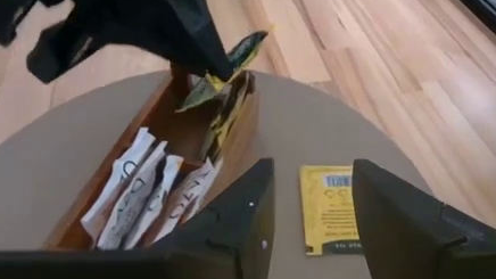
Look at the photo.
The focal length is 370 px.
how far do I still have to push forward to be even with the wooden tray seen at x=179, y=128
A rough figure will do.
Looks like 0.13 meters.

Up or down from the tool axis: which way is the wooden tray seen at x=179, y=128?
You'd move down.

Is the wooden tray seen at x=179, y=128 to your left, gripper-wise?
Yep

